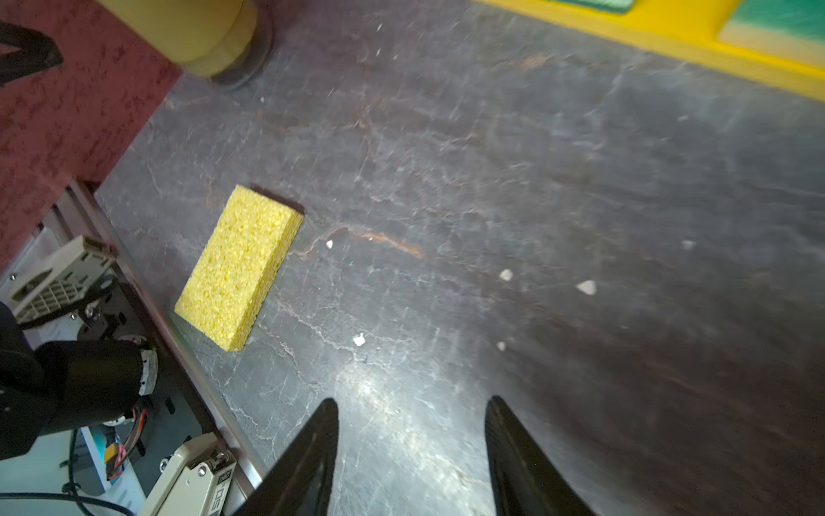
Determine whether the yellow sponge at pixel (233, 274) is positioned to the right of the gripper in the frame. No
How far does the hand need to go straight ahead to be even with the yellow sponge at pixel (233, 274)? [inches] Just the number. 6.2
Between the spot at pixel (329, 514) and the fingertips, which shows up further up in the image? The fingertips
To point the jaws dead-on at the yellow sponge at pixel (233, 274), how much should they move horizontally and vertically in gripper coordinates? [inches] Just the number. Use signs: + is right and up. (-5.8, -1.7)
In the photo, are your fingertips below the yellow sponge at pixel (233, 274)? Yes
